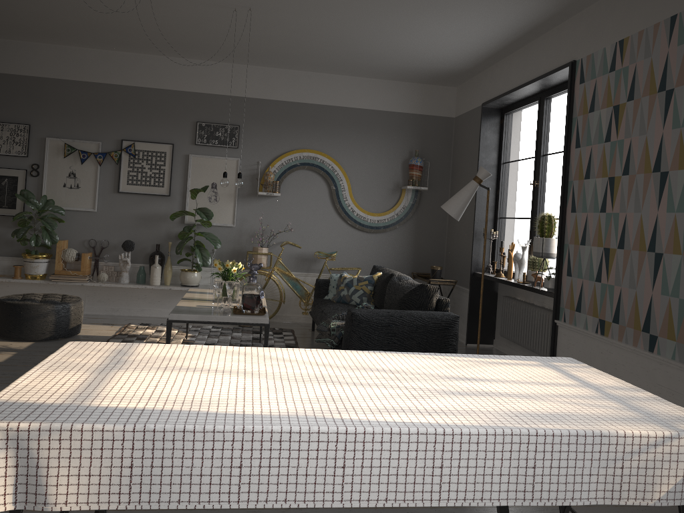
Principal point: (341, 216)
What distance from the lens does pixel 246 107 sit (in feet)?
22.8

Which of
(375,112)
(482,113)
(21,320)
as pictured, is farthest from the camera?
(375,112)

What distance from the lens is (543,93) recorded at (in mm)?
5529

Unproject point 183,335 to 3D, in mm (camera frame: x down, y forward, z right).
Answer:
(1172, 5794, -1555)

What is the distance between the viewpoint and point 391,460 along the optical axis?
1.37 m

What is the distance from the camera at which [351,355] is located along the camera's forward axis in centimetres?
209

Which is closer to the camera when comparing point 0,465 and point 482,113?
point 0,465

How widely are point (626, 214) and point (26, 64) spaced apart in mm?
6255

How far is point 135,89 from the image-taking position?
6.76 m

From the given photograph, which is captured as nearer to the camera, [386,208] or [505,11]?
[505,11]

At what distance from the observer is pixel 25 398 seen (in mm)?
1415

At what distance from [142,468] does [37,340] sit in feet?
14.9

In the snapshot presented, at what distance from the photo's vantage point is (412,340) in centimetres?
445

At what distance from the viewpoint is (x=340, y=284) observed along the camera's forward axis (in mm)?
6092

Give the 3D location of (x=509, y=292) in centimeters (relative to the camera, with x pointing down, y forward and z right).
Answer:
(79, 612, 174)

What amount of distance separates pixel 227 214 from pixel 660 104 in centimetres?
470

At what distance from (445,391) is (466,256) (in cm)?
503

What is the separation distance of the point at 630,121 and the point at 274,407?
337 cm

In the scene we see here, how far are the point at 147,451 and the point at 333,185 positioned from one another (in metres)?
5.87

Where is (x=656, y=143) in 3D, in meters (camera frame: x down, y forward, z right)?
(-0.45, 3.63, 1.93)

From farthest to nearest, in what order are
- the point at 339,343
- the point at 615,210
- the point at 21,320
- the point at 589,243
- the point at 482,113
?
the point at 482,113 → the point at 21,320 → the point at 339,343 → the point at 589,243 → the point at 615,210

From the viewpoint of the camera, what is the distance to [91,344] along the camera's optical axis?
6.56ft

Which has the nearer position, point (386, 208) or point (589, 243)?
point (589, 243)
